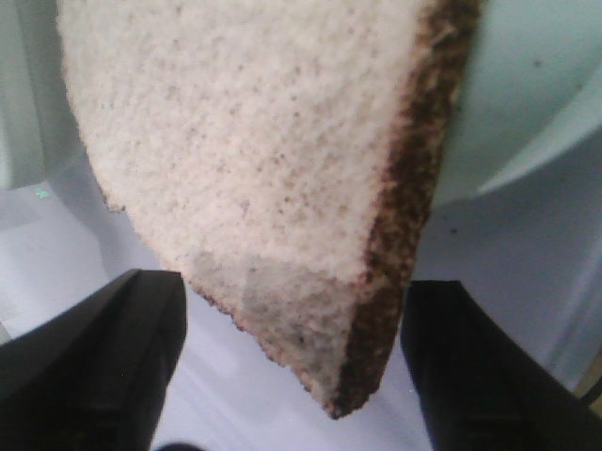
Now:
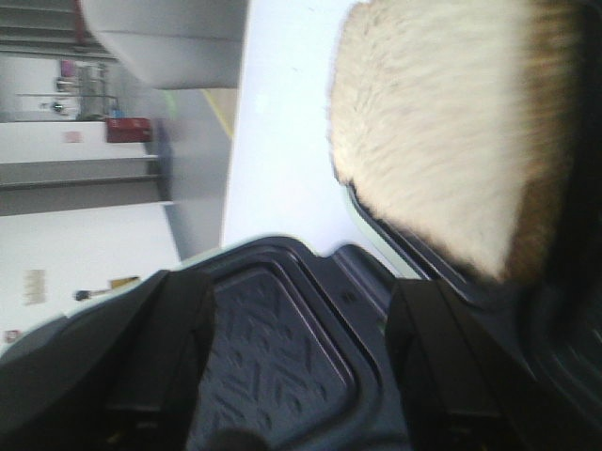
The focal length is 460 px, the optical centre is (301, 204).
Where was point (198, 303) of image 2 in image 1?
on the gripper
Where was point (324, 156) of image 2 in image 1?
out of view
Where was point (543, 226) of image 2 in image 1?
out of view
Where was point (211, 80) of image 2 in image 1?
out of view
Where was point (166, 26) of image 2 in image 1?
out of view
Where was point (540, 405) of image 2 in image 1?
on the gripper
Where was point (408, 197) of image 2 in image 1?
out of view
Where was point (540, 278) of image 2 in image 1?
out of view
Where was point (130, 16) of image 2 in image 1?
out of view
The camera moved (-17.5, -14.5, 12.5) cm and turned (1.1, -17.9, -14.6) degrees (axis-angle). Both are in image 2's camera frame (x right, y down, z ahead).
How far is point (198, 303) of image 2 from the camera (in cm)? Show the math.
In image 1: it moves with the camera, so can't triangulate
Depth by eye ~ 10.1 cm
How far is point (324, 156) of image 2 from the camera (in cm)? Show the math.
In image 1: out of view, so can't triangulate
Depth by eye ~ 40.4 cm
